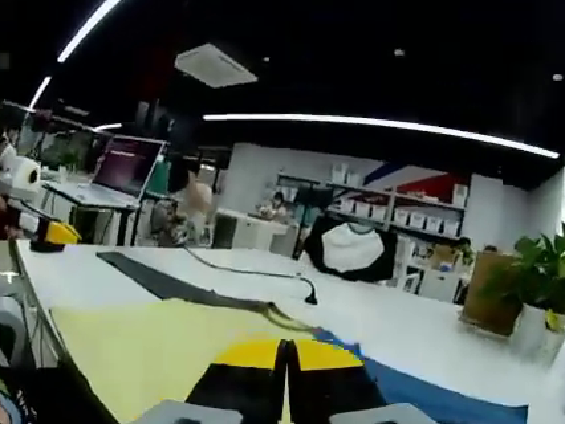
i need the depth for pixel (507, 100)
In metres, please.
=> Somewhere near 2.20m.
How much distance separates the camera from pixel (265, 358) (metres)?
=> About 0.09m from the camera.
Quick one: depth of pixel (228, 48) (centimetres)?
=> 287cm, roughly.
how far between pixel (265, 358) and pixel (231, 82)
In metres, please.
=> Somewhere around 3.97m.
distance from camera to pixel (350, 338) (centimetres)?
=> It's about 52cm away.
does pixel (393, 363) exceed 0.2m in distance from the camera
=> Yes.
